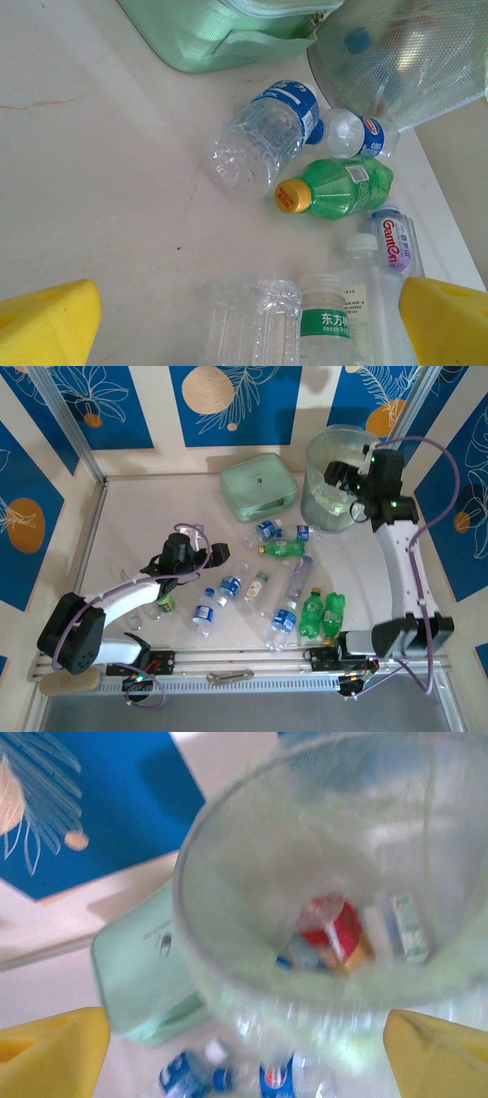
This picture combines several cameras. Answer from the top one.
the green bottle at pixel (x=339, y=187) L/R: Right
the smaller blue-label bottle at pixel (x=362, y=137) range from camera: 34.7 centimeters
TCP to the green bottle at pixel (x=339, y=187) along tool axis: 17.5 centimeters
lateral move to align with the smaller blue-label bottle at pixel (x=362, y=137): Right by 13.4 centimeters
